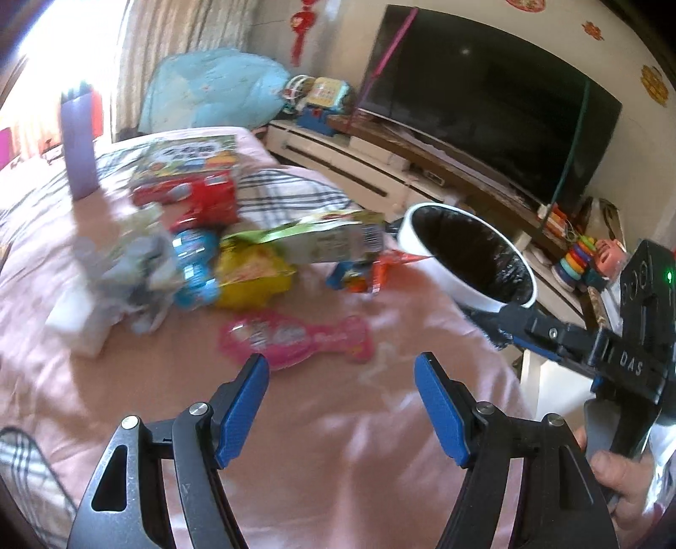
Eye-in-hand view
Prompt: need distance the trash bin at (468,291) to the point at (294,116)
[mm] A rough figure will do. Leave out the unit.
Response: 1607

Prompt: What's the camera depth reading for the red packet at (198,199)? [mm] A rough figure will do. Leave out the unit.
Response: 201

Prompt: Is the pink bedcover at (338,444) nearer than 200 mm to the camera or not?
Response: Yes

Prompt: From where the camera sits, does the point at (522,110) lie nearer than the point at (214,221)?
Response: No

Prompt: Work out how far the orange wrapper at (363,274) is from the yellow-green snack bag at (295,249). [mm] A rough figure will do. Leave out the unit.
Response: 64

Prompt: Report the depth value at the point at (169,431). [mm] A rough figure will do. Leave out the unit.
Response: 62

Prompt: If I'm looking through this camera, how far away is the orange wrapper at (363,274)? [mm] A rough figure will do. Leave out the unit.
Response: 221

Prompt: How far is the flat pink wrapper at (295,338) from where the picture was taken? [mm] A rough figure will do. Leave out the unit.
Response: 179

